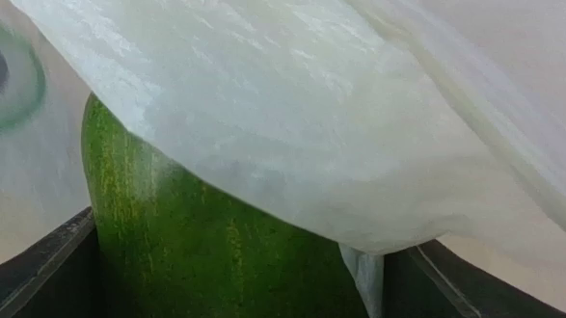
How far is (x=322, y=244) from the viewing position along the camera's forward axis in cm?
11.5

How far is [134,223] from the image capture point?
11.4 centimetres

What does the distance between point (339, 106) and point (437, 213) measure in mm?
28

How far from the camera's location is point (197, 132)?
0.104 meters

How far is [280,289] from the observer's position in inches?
4.45

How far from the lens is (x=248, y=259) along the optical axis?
111mm

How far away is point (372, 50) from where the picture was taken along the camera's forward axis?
10.4 cm

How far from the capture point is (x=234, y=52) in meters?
0.104

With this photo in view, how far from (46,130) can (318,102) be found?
15.8cm

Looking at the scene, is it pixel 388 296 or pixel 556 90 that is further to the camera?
pixel 556 90

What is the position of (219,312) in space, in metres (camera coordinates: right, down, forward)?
(-0.012, 0.028, 0.112)

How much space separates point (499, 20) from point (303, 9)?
0.194 metres

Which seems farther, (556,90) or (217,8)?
(556,90)

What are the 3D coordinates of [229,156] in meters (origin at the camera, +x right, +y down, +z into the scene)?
(-0.009, 0.000, 0.105)

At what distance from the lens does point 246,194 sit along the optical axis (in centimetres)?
10.7

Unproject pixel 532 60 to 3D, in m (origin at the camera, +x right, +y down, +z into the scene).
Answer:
(0.108, -0.043, 0.278)

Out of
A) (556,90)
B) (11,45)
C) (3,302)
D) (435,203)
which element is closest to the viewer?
(3,302)

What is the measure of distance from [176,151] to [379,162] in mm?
34

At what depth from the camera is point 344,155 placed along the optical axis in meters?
0.105

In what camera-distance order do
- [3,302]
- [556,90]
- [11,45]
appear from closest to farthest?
[3,302]
[11,45]
[556,90]

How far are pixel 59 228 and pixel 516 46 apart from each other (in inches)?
8.62

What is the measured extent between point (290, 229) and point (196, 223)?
1.7 cm

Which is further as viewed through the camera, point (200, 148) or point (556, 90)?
point (556, 90)
